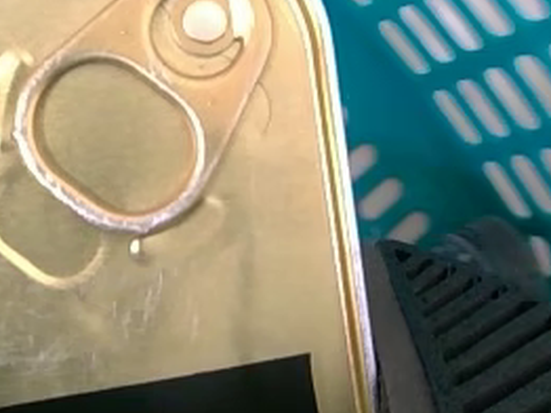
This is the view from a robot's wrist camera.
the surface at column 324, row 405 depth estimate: 9.9 centimeters
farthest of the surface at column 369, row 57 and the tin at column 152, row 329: The surface at column 369, row 57
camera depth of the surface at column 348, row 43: 33.2 centimeters
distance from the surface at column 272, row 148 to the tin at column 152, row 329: 2.6 centimeters
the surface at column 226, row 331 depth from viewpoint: 9.7 centimeters
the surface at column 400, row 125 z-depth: 33.9 centimeters
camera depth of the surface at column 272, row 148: 9.9 centimeters
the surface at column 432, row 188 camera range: 34.5 centimeters
